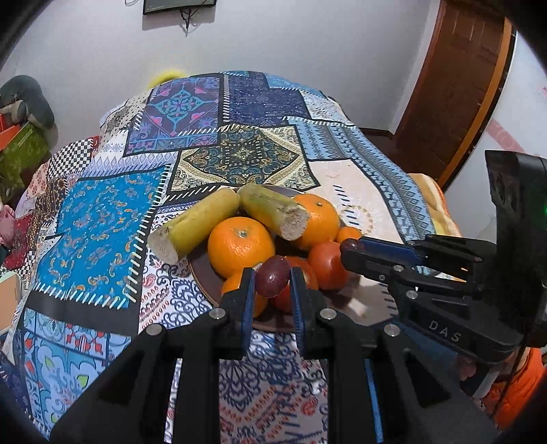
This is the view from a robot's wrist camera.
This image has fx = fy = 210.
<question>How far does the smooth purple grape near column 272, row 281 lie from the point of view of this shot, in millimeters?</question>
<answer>Approximately 116 mm.</answer>
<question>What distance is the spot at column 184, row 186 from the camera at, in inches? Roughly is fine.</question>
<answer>I'd estimate 12 in.</answer>
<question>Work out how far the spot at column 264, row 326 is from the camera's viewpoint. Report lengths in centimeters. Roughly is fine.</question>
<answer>Its depth is about 16 cm.</answer>
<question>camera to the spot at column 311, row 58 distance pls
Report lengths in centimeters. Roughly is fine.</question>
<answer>It's about 112 cm away.</answer>
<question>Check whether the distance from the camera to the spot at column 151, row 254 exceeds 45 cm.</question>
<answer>No.</answer>
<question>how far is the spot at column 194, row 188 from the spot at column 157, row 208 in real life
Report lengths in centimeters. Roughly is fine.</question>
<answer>Roughly 6 cm.</answer>
